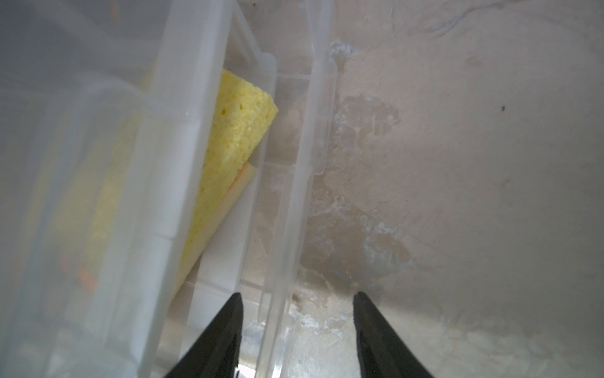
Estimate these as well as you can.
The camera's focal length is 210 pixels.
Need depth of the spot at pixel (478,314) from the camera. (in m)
0.119 m.

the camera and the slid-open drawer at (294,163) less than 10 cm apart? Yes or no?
No.

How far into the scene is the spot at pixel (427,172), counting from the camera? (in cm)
13.3 cm.

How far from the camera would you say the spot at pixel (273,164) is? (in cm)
15.1 cm.

